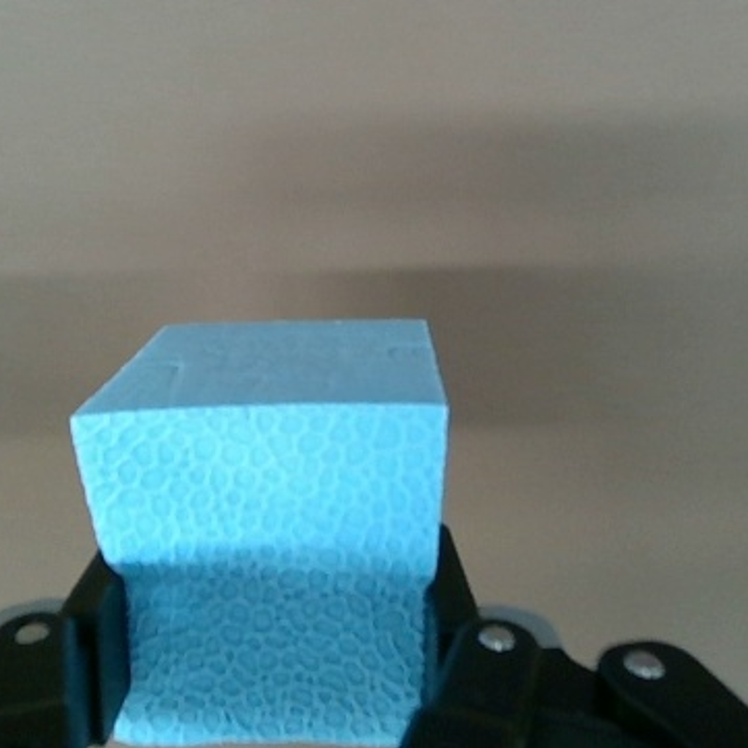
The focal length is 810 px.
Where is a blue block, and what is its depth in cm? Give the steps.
Pixel: (264, 458)
Endpoints: (96, 533), (438, 533)
Apparent size = 438 − 96 = 342 px
Actual size ≈ 5.3 cm
Depth = focal length × actual size / apparent size = 810 × 5.3 / 342 = 12.6 cm
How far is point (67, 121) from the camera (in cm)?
28.1
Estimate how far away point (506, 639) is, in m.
0.112
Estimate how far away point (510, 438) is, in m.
0.326
